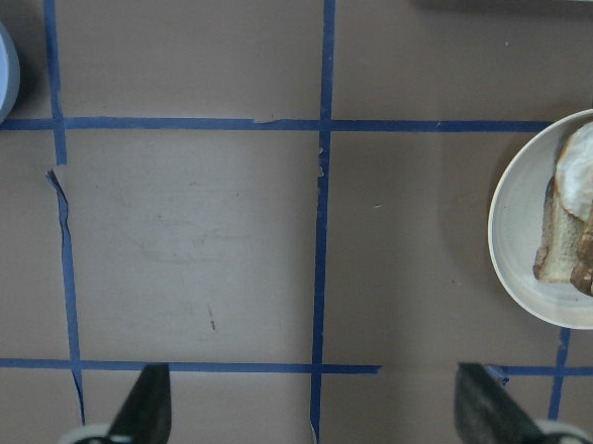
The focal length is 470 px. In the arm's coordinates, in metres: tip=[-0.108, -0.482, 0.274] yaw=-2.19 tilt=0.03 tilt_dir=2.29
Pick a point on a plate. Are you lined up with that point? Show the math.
Plate: pixel (515, 220)
Going straight down, the gripper lands at: (290, 225)
Offset right in the image: about 0.207 m
Offset up in the image: about 0.001 m
Image right, in the arm's axes = (cos(yaw), sin(yaw)) = (cos(-2.19), sin(-2.19)) = (-0.580, -0.814)
Image up, in the arm's axes = (-sin(yaw), cos(yaw)) = (0.814, -0.580)
Move = offset right * image right + offset up * image up = 0.207 * (-0.580, -0.814) + 0.001 * (0.814, -0.580) = (-0.119, -0.169) m
New position = tip + move = (-0.108, -0.482) + (-0.119, -0.169) = (-0.227, -0.651) m
Distance to move = sqrt((-0.119)^2 + (-0.169)^2) = 0.207 m
Lined up (within 0.02 m)? 0.207 >= 0.02, so no
